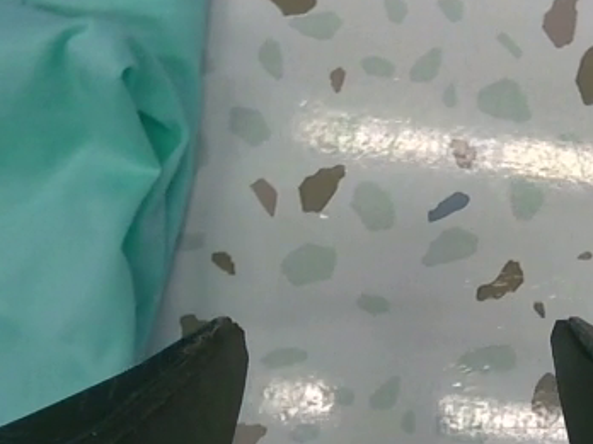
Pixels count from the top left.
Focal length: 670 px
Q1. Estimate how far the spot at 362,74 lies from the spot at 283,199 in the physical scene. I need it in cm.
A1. I get 5.3 cm.

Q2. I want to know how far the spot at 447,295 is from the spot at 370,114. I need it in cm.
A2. Around 7.0 cm.

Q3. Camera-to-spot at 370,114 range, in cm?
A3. 23.9 cm or so.

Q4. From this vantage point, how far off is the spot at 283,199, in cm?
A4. The spot at 283,199 sits about 24.4 cm away.

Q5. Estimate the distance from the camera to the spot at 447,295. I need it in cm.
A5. Depth: 23.7 cm.

